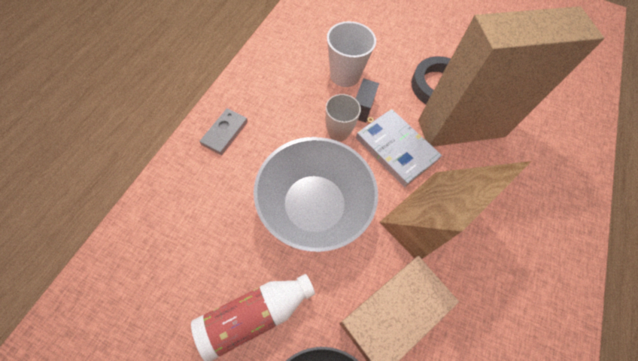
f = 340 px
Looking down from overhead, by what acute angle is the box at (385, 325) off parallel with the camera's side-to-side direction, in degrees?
approximately 38 deg
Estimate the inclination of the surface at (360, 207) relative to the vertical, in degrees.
approximately 37 deg
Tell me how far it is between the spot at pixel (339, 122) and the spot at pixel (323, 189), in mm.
approximately 110 millimetres
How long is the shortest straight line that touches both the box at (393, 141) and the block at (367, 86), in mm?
approximately 13 millimetres
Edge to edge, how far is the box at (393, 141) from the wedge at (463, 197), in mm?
approximately 12 millimetres
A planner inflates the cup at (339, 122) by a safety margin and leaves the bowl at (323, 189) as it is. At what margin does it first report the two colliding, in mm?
approximately 28 millimetres
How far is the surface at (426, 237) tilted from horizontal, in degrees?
approximately 90 deg
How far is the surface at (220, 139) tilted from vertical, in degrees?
approximately 90 deg
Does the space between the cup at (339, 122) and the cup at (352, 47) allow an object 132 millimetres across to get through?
no
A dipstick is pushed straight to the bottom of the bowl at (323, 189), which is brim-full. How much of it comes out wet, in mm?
approximately 51 millimetres
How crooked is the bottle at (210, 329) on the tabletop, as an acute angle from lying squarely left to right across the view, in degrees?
approximately 27 deg
